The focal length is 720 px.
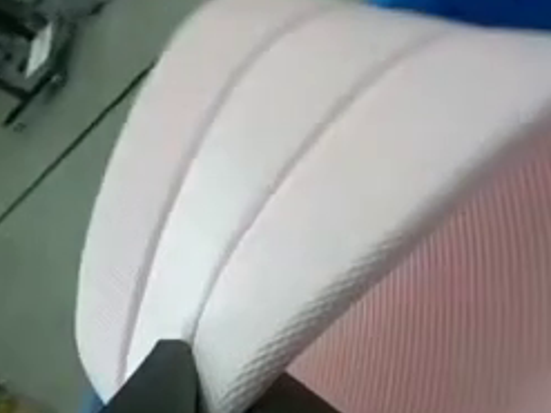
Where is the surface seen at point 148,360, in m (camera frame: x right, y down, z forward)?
(-0.017, 0.020, 0.094)

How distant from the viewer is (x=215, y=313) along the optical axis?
98 mm

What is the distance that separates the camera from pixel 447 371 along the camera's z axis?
14.8 centimetres

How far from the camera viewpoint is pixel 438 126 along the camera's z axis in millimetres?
98

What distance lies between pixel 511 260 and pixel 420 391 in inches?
1.19

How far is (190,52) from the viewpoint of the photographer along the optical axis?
138 millimetres

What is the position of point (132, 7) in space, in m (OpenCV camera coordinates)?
(-0.755, -1.041, 3.775)

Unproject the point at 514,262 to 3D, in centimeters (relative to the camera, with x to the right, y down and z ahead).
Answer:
(4.4, 1.1, 14.7)

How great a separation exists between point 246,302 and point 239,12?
6.6 cm

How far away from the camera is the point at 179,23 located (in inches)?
127.89

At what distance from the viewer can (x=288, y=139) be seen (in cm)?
11.0

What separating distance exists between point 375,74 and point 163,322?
0.158ft

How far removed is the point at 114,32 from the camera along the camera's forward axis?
3833mm

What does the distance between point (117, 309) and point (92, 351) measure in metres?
0.012

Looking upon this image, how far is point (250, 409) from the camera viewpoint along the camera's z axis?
8.2cm

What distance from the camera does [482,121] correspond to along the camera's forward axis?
3.69 inches

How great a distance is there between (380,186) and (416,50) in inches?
1.02
